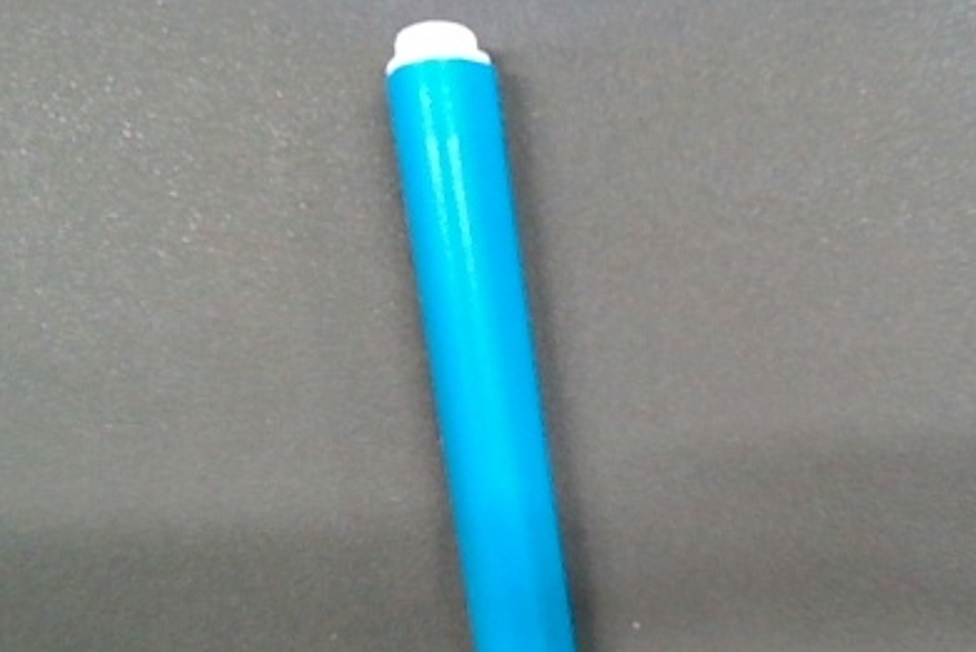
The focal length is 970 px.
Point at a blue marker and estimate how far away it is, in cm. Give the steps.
Position in the image: (438, 73)
Edges: (447, 474), (549, 459)
Apparent span = √((549 - 447)² + (474 - 459)²) = 103 px
True span ≈ 1.5 cm
Depth = focal length · true span / apparent span = 970 · 1.5 / 103 = 14.1 cm
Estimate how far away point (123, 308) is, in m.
0.149
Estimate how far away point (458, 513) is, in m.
0.143
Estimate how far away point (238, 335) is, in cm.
14.9
